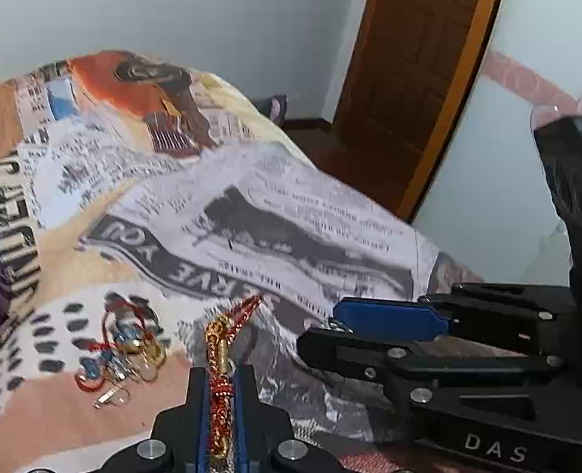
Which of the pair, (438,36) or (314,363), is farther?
(438,36)

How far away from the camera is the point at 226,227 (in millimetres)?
269

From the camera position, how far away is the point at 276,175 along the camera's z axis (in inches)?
14.80

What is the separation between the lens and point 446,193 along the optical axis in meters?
1.215

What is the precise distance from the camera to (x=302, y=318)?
0.639ft

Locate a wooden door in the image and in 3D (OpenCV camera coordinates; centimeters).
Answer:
(420, 50), at (71.5, -98.7, 168.2)

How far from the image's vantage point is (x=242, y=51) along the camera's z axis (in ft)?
5.367

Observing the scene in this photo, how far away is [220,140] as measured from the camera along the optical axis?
54.3 centimetres

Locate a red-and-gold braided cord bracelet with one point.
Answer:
(221, 409)

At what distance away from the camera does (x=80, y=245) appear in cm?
20.0

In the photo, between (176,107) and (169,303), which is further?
(176,107)

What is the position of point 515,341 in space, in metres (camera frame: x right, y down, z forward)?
(0.108, 0.044, 0.144)

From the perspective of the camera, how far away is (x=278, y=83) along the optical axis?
75.45 inches

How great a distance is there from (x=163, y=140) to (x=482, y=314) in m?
0.422

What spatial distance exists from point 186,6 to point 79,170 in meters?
1.379

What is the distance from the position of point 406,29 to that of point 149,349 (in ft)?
6.805

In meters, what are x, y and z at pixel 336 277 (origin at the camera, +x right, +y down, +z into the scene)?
(0.032, 0.027, 0.250)

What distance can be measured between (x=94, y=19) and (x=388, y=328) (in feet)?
4.796
